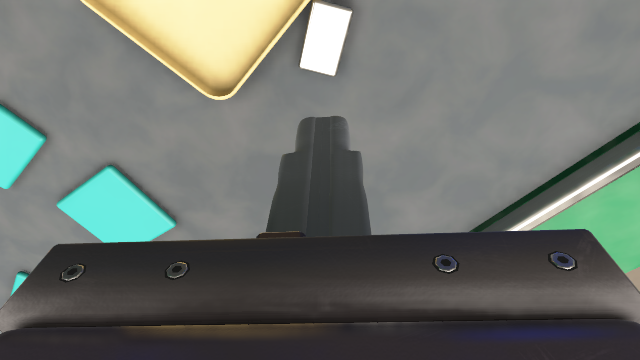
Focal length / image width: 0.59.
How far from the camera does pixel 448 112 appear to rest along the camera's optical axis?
308mm

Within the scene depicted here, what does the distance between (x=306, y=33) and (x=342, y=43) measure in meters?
0.026

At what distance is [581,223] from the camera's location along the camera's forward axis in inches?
14.71

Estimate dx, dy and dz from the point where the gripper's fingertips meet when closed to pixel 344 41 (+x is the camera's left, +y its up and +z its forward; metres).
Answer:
(-0.016, 0.081, 0.111)

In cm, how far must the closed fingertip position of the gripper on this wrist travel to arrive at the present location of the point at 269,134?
17.2

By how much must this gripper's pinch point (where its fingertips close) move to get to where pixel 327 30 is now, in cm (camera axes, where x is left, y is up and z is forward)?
(-0.3, 8.7, 10.6)

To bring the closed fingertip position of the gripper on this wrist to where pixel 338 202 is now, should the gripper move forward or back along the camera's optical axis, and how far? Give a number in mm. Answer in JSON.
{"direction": "back", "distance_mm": 55}

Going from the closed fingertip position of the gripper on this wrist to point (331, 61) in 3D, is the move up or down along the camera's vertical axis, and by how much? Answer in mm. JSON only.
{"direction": "up", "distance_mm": 69}

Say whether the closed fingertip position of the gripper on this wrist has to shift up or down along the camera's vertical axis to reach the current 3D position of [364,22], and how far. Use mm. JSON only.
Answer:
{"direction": "up", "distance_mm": 94}

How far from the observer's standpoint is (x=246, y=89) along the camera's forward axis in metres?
0.306

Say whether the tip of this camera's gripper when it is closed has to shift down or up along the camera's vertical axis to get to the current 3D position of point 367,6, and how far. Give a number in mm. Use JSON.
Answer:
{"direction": "up", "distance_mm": 103}

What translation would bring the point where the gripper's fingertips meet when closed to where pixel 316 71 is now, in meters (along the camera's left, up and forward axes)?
(0.004, 0.063, 0.124)

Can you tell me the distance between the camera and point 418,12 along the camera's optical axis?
10.52 inches

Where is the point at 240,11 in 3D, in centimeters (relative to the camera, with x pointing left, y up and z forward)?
(5.6, 11.8, 27.0)

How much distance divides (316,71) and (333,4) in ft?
0.156

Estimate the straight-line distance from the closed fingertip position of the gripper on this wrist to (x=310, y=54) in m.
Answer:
0.138

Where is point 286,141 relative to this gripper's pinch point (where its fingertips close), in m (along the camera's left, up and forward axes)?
(0.031, 0.015, 0.167)

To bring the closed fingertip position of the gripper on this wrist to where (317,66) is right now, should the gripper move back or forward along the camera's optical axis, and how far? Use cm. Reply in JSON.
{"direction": "forward", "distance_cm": 12.1}

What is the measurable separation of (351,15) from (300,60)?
0.048m

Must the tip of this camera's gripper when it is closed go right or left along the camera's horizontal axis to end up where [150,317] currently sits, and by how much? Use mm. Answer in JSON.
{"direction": "left", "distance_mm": 30}
